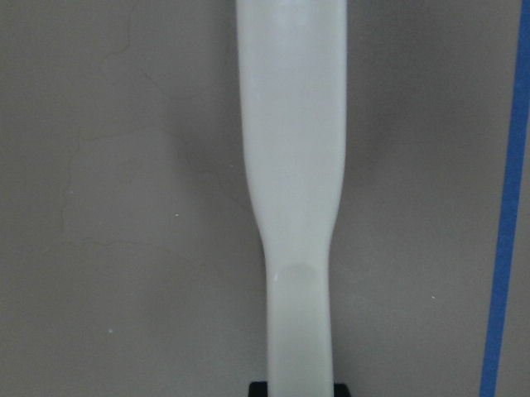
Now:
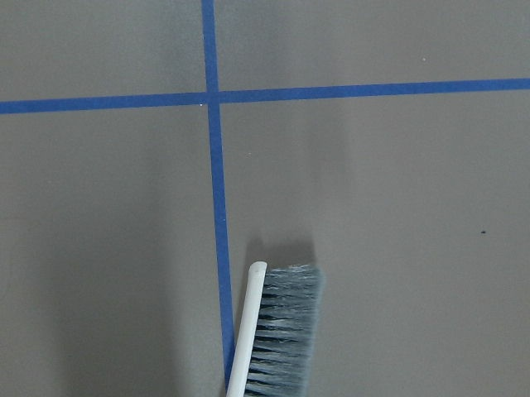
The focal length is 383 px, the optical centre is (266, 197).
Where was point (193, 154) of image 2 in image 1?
out of view
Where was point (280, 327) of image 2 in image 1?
out of view
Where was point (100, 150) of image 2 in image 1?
out of view
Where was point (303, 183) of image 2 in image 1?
out of view
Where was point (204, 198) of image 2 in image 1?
out of view
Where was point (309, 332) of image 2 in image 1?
out of view
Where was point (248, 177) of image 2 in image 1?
out of view
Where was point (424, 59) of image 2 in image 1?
out of view
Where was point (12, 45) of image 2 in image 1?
out of view
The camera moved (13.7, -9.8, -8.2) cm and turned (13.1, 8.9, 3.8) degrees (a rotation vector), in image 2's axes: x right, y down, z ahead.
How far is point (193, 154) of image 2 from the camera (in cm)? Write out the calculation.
Same point in image 1: out of view, so can't triangulate
Depth: about 31.7 cm
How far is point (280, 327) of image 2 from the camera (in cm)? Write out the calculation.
Same point in image 1: out of view, so can't triangulate
Depth: about 30.8 cm
